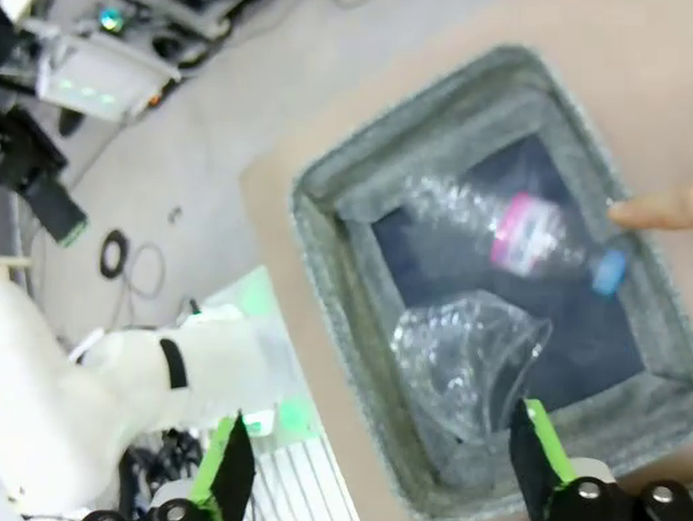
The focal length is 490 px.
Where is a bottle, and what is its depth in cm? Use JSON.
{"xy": [526, 235], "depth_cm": 35.7}
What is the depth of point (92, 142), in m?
2.32
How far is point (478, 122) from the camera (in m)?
0.37
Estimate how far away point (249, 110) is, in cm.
174.1
